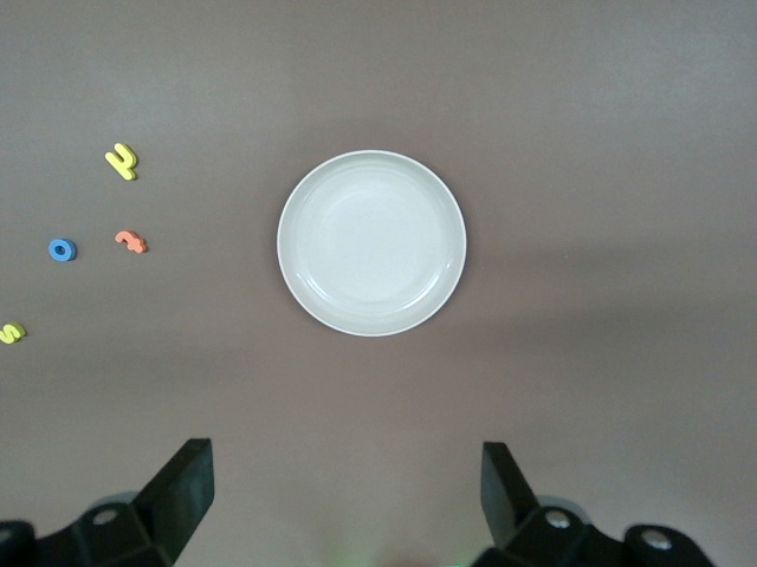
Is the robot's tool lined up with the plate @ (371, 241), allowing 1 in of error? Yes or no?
no
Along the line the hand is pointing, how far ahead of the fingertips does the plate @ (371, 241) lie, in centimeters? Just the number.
34.5
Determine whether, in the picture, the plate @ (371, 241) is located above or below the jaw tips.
above
